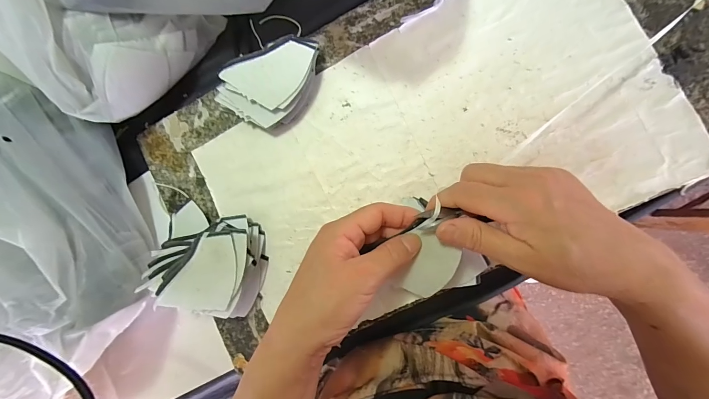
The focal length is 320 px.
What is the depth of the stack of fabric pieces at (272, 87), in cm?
32.4
